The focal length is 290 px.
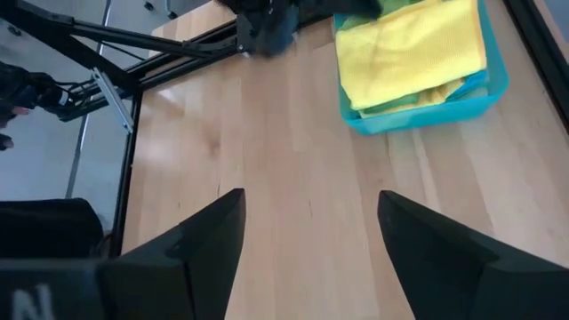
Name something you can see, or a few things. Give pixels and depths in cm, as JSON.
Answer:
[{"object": "yellow towel", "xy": [413, 44], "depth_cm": 34.3}, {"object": "tray", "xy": [428, 113], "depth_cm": 36.2}]

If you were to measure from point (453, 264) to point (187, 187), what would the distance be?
0.526 meters

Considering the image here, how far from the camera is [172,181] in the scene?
1.852ft

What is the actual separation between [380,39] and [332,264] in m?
0.300

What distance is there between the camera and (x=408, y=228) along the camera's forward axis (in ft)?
0.278

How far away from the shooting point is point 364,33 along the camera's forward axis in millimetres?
372

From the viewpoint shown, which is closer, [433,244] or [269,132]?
[433,244]

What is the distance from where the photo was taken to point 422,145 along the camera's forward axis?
1.276 ft

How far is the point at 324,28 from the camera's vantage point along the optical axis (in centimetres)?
52.9

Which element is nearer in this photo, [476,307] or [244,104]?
[476,307]

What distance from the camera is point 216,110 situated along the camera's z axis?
57.8 centimetres

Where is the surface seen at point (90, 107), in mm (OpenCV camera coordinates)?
(-510, -139, 756)

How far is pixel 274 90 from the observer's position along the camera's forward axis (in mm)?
531

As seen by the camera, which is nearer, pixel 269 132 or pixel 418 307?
pixel 418 307

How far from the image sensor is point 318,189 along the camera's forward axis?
432 mm

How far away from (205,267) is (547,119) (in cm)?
43.4

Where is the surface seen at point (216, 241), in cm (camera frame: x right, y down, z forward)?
(-1.8, 2.2, 7.8)

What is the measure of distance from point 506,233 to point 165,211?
52.8 cm
